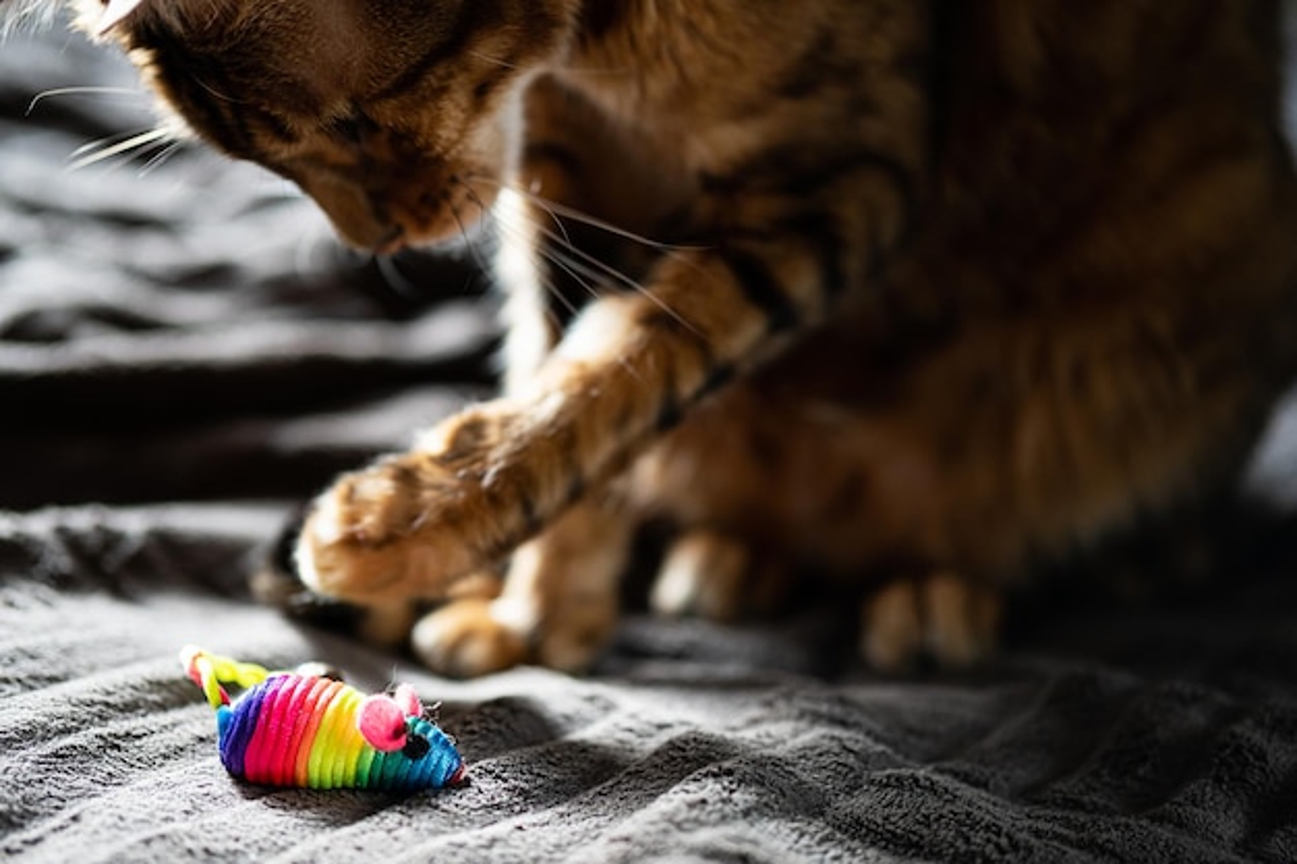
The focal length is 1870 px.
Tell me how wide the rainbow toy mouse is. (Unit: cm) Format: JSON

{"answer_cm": 2.0}

